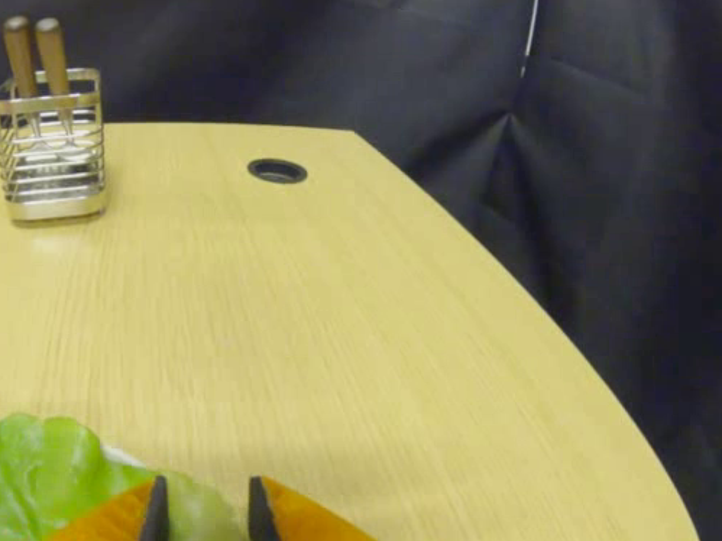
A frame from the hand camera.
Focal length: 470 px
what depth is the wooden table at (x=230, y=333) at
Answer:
Approximately 24.0 cm.
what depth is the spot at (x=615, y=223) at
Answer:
Approximately 60.9 cm.
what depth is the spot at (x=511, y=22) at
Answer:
Approximately 65.1 cm.
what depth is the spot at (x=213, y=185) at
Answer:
Approximately 40.1 cm.
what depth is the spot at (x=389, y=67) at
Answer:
Approximately 67.1 cm.
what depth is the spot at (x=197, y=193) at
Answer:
Approximately 38.2 cm.
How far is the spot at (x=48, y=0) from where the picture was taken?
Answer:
Approximately 40.9 cm.
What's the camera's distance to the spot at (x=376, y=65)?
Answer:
Approximately 66.6 cm.
